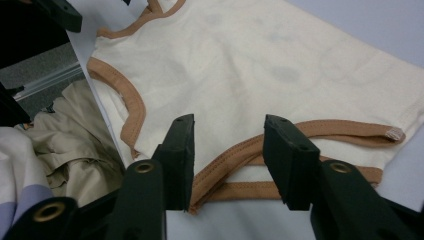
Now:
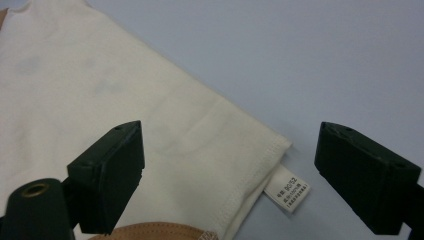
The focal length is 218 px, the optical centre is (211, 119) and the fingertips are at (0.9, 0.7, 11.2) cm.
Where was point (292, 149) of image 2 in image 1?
out of view
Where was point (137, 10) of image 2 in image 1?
out of view
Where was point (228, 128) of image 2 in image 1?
[393, 71]
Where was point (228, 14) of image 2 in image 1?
out of view
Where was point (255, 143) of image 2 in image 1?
[422, 82]
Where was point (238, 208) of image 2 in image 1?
[414, 120]
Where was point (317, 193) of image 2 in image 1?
out of view
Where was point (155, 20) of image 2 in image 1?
out of view
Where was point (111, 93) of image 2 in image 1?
[285, 41]
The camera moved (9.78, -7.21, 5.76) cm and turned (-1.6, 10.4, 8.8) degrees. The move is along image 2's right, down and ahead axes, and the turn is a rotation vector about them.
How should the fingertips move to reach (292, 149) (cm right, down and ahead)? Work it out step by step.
In image 1: out of view, so can't triangulate
Estimated depth: about 13.8 cm
Right of the camera = (x - centre x) * depth / focal length = (292 - 211) * 13.8 / 218 = 5.1 cm
Down from the camera = (y - centre y) * depth / focal length = (149 - 119) * 13.8 / 218 = 1.9 cm
From the fingertips = (right, down, depth) - fingertips = (5.1, 1.9, 13.8) - (0.9, 0.7, 11.2) = (4.2, 1.2, 2.6) cm
Between the fingers? no
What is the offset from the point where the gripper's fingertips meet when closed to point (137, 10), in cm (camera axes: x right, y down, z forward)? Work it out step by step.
In image 1: out of view, so can't triangulate
Estimated depth: about 22.8 cm
Right of the camera = (x - centre x) * depth / focal length = (137 - 211) * 22.8 / 218 = -7.7 cm
Down from the camera = (y - centre y) * depth / focal length = (10 - 119) * 22.8 / 218 = -11.4 cm
From the fingertips = (right, down, depth) - fingertips = (-7.7, -11.4, 22.8) - (0.9, 0.7, 11.2) = (-8.6, -12.1, 11.6) cm
Between the fingers? no
